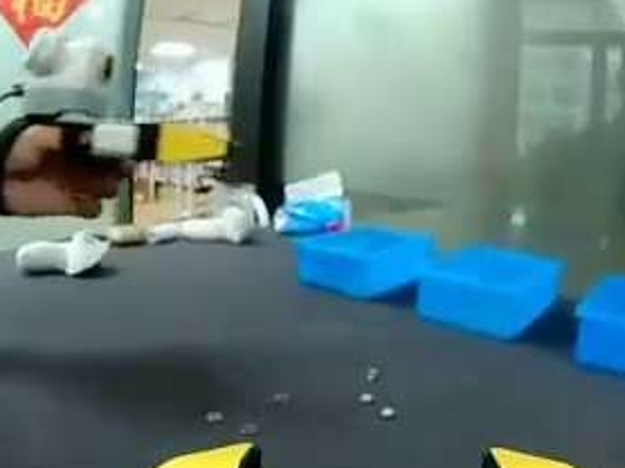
depth reading for the spot at pixel column 385, row 352	0.40m.
far object the spot at pixel column 342, row 340 vs the spot at pixel column 387, row 289	The spot at pixel column 387, row 289.
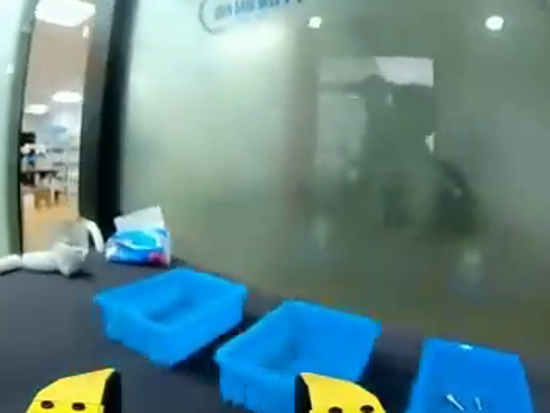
depth reading for the spot at pixel column 21, row 317	0.32m.
far object the spot at pixel column 181, row 98 vs the spot at pixel column 479, row 253	The spot at pixel column 181, row 98.
